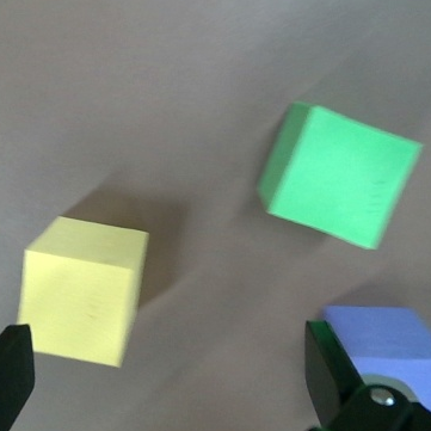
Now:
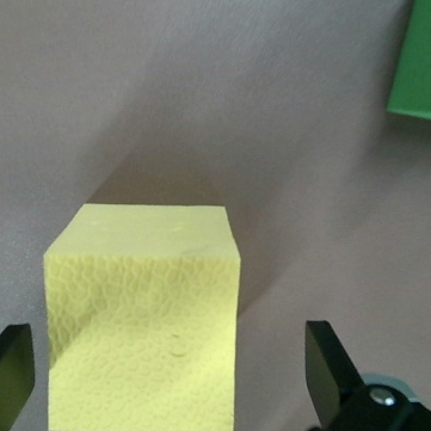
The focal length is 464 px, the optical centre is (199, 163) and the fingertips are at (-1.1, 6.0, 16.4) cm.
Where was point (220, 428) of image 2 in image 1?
[109, 361]
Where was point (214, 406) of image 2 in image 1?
[107, 348]
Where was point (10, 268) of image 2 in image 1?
[6, 248]
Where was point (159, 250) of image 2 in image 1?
[91, 256]
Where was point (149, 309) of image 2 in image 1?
[79, 289]
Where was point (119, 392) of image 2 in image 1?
[57, 331]
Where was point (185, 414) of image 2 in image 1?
[91, 350]
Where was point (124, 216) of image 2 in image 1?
[81, 230]
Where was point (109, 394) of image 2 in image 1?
[51, 332]
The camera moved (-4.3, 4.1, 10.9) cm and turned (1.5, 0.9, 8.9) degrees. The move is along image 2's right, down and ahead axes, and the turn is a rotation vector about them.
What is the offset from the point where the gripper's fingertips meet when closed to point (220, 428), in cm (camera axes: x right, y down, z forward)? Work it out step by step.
Same point in image 1: (109, 361)
Lens distortion: small
With the camera's turn undone = (109, 361) rotated by (-1.5, -0.9, -8.9) degrees = (133, 388)
Shift in x = 133 - 220 = -87 px
Pixels from centre = 133 - 199 = -66 px
Depth = (focal length × move right - pixels from centre × move ahead) / shift = (464 × (-4.3) - (-66) × 10.9) / (-87) = (-1995.2 - (-719.4)) / (-87) = -1275.8 / (-87) = 14.7 cm
Right of the camera = (x - centre x) × depth / focal length = (220 - 199) × 14.7 / 464 = 0.7 cm
Down from the camera = (y - centre y) × depth / focal length = (428 - 163) × 14.7 / 464 = 8.4 cm
From the fingertips = (right, down, depth) - fingertips = (0.7, 8.4, 14.7) - (-1.1, 6.0, 16.4) = (1.8, 2.4, -1.7) cm
Between the fingers? no
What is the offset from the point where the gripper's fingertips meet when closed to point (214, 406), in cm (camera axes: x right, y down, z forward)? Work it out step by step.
Same point in image 1: (107, 348)
Lens distortion: small
With the camera's turn undone = (107, 348) rotated by (-1.5, -0.9, -8.9) degrees = (129, 376)
Shift in x = 129 - 214 = -85 px
Pixels from centre = 129 - 199 = -70 px
Depth = (focal length × move right - pixels from centre × move ahead) / shift = (464 × (-4.3) - (-70) × 10.9) / (-85) = (-1995.2 - (-763)) / (-85) = -1232.2 / (-85) = 14.5 cm
Right of the camera = (x - centre x) × depth / focal length = (214 - 199) × 14.5 / 464 = 0.5 cm
Down from the camera = (y - centre y) × depth / focal length = (406 - 163) × 14.5 / 464 = 7.6 cm
From the fingertips = (right, down, depth) - fingertips = (0.5, 7.6, 14.5) - (-1.1, 6.0, 16.4) = (1.6, 1.6, -1.9) cm
Between the fingers? maybe
